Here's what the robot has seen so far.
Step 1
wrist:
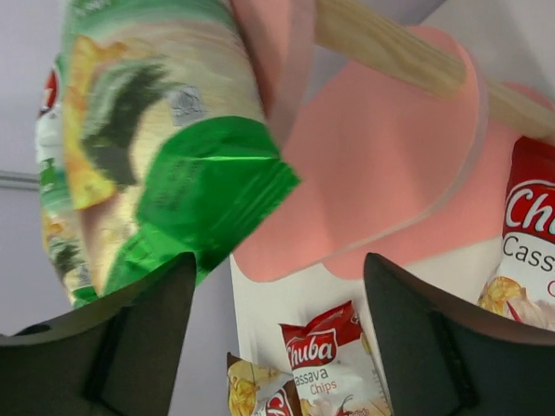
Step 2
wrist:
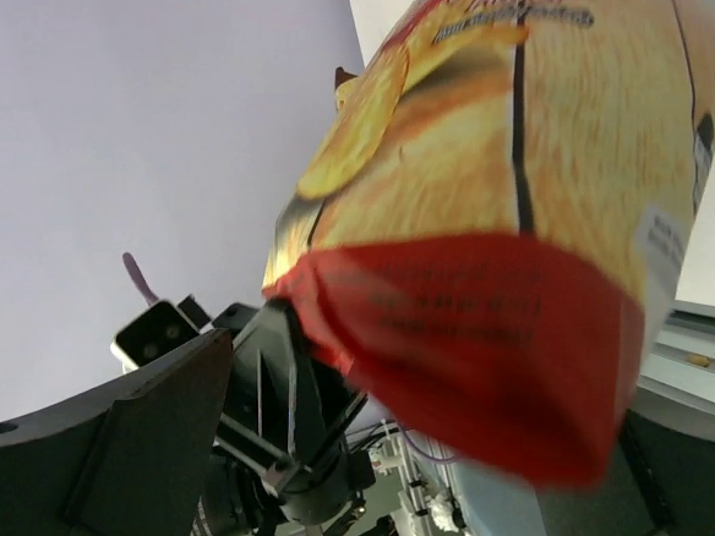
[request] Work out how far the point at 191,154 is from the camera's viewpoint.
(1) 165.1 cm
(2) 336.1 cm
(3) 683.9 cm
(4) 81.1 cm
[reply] 4
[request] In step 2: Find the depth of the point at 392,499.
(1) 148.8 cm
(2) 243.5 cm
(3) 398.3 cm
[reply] 1
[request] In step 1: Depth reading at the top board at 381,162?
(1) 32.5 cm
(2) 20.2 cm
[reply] 1
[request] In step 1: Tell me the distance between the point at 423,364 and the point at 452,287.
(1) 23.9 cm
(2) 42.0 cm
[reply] 2
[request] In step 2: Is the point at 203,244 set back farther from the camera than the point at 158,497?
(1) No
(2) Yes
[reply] 2
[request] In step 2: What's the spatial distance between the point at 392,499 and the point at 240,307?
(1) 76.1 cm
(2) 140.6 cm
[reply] 2
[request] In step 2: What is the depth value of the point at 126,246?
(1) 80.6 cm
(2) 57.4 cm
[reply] 1
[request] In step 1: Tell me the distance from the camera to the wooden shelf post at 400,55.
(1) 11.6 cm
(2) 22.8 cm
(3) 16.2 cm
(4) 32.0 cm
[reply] 2
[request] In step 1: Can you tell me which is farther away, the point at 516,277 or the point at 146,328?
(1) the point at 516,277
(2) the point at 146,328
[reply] 1
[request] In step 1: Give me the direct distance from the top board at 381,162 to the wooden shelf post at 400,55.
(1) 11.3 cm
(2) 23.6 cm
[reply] 1
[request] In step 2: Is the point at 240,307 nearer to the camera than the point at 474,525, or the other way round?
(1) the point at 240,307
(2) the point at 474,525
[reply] 1
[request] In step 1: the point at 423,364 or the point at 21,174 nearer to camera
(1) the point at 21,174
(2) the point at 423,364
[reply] 2
